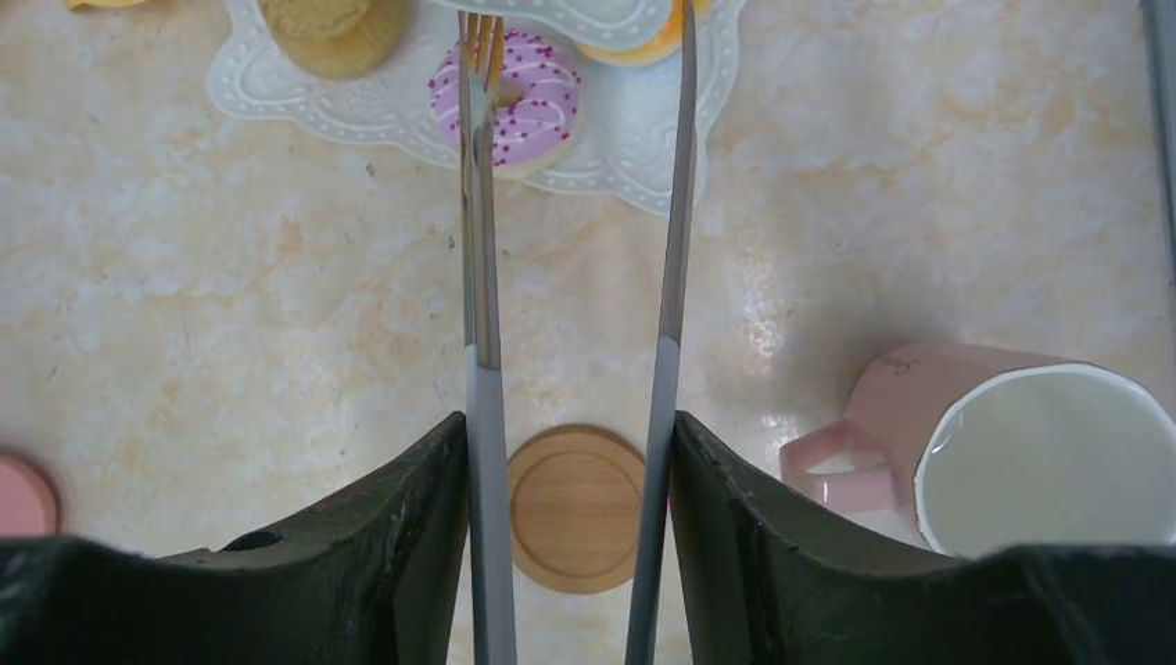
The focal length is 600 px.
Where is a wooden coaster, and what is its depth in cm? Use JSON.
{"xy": [577, 470], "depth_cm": 31.3}
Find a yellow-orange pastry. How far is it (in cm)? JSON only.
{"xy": [336, 35], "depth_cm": 26.7}
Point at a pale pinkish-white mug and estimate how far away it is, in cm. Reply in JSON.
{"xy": [1018, 442], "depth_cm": 24.1}
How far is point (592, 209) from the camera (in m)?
0.304
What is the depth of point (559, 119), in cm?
25.8
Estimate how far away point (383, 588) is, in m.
0.074
